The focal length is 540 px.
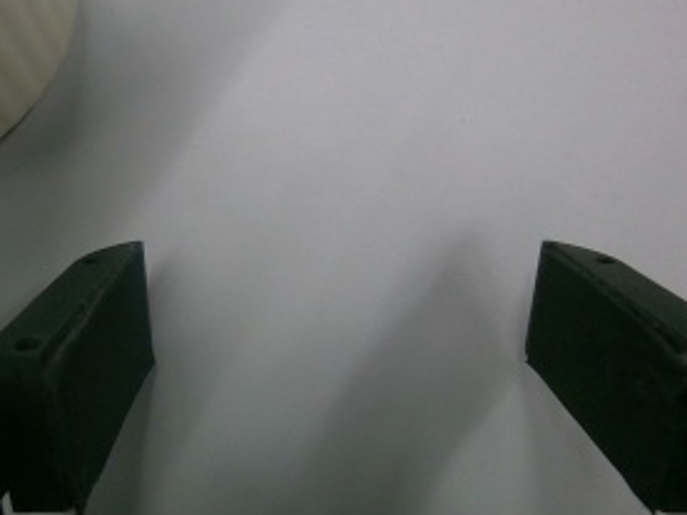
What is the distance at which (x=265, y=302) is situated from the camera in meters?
0.108

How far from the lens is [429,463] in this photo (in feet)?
0.350

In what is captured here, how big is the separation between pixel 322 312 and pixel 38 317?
5.7 cm

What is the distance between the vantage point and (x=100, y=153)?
110mm

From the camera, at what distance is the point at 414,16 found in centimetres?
13.0

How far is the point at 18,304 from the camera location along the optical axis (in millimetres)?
100

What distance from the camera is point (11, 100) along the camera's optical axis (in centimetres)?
9.6

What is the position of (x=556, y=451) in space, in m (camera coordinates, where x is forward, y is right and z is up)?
(0.111, 0.041, -0.038)

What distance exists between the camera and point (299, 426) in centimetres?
10.4

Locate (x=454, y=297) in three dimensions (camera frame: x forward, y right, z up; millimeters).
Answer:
(115, 23, -8)

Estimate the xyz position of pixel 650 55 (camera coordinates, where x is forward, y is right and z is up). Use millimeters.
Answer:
(139, 75, 50)

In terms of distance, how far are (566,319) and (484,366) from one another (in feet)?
0.089

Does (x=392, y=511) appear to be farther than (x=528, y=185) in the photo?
No

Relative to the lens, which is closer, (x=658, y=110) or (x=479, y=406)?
(x=479, y=406)

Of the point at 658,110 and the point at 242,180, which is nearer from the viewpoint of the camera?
the point at 242,180

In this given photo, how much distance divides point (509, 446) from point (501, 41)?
9.2 cm

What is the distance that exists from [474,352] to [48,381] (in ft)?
0.266

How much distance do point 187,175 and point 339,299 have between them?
1.63 inches

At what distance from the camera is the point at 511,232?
0.121 meters

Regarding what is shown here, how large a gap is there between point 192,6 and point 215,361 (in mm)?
82

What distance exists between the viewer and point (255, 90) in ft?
0.390
